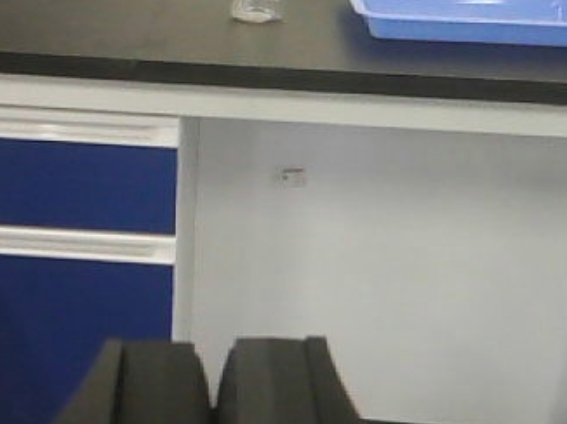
the spot at pixel (x=560, y=369) observed depth: 1.45 m
deeper object, the spot at pixel (x=273, y=188) vs the spot at pixel (x=51, y=322): the spot at pixel (x=273, y=188)
the spot at pixel (x=58, y=303) camera depth: 0.98 m
the spot at pixel (x=399, y=9) distance from viewpoint: 1.10 m
